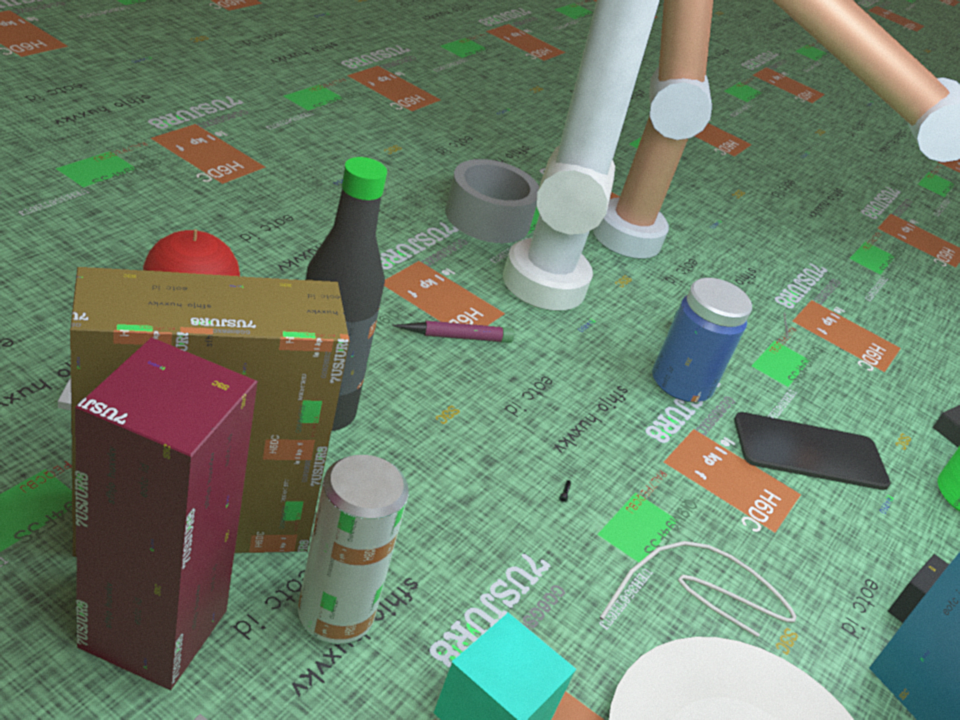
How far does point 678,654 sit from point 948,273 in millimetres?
827

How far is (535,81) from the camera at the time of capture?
59.85 inches

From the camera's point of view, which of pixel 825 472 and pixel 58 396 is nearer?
pixel 58 396

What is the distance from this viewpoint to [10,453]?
2.506 ft

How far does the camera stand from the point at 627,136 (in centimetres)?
144.6

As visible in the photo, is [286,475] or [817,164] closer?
[286,475]

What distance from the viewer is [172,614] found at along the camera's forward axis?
0.60 metres

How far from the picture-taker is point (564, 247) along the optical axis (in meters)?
1.04

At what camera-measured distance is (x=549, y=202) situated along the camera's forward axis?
3.286ft

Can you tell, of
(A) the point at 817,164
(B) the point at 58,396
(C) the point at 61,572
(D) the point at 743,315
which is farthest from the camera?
(A) the point at 817,164

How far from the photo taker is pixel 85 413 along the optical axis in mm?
530

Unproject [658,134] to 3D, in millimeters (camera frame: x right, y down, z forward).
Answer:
(191, -241, 1115)

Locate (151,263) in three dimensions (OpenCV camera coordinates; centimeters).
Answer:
(-27.8, -8.2, 88.3)

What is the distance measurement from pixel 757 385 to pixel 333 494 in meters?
0.57

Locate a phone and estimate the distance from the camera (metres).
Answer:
[810, 451], 0.976 metres

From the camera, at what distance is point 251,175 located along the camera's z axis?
3.735 ft

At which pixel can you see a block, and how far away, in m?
(505, 677), 0.645 m

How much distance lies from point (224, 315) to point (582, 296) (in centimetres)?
52.2

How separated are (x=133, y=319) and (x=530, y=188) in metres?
0.64
